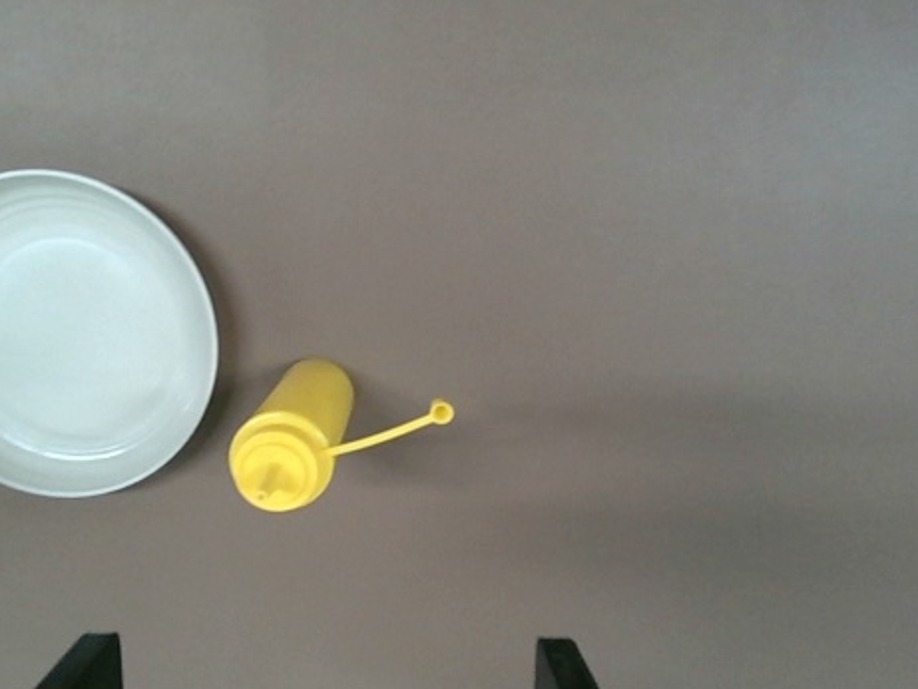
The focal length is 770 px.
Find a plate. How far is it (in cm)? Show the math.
Location: (54, 323)
Edges: (52, 172), (52, 494)
Apparent size = 494 - 172 = 322 px
True size ≈ 19.6 cm
Distance from the camera = focal length × true size / apparent size = 770 × 19.6 / 322 = 46.9 cm
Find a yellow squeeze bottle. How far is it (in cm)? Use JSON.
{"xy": [285, 449], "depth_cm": 33.5}
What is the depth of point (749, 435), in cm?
48.7
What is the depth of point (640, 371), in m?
0.478
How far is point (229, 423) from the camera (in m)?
0.493
